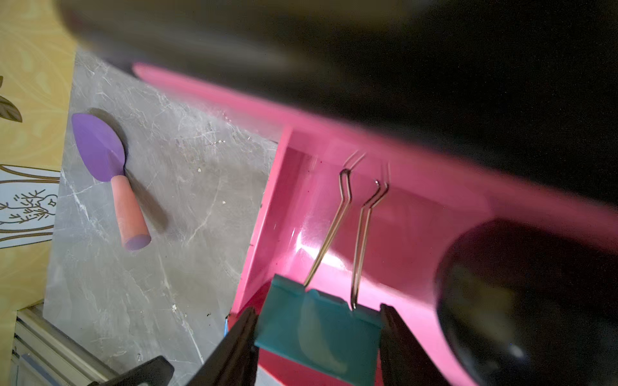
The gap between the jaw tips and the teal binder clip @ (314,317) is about 0.5 inches.
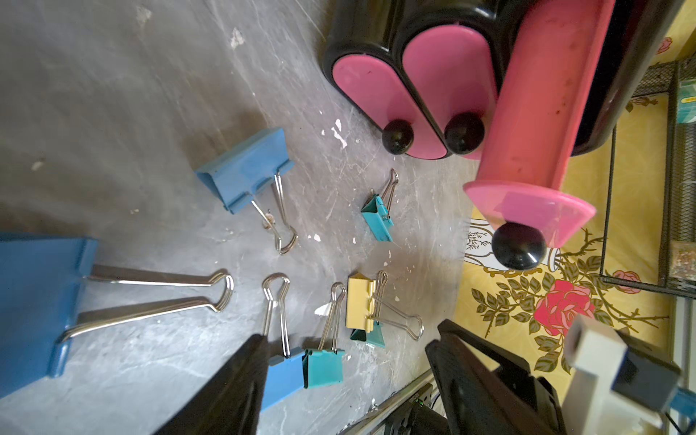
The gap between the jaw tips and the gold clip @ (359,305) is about 6.4 inches.
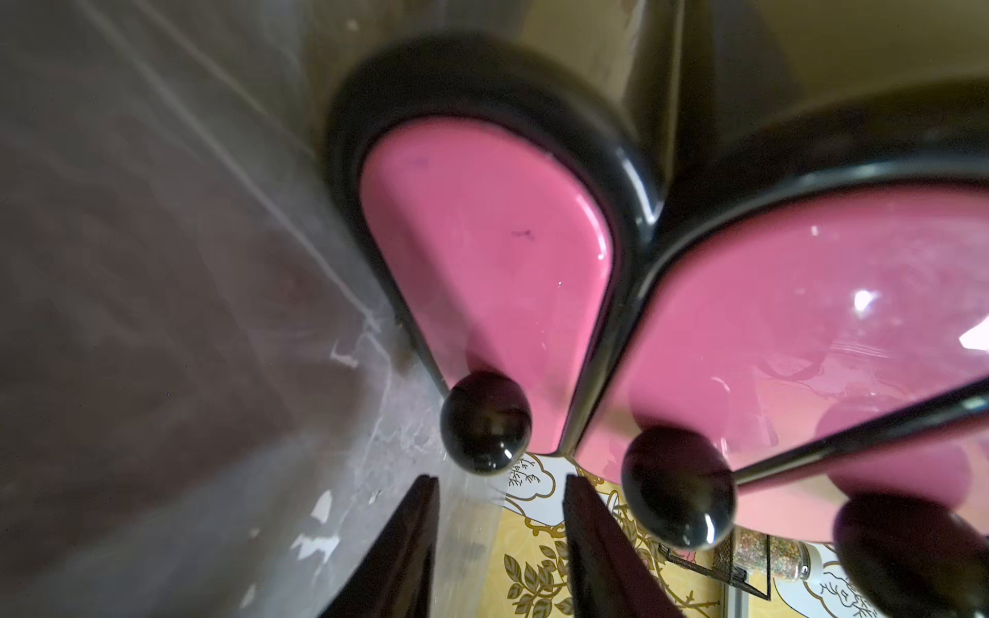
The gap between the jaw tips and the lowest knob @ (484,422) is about 0.7 inches.
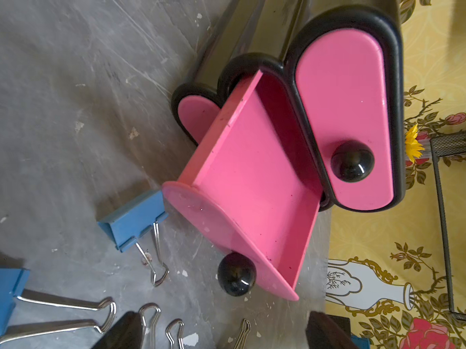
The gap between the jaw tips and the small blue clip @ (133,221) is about 4.4 inches.
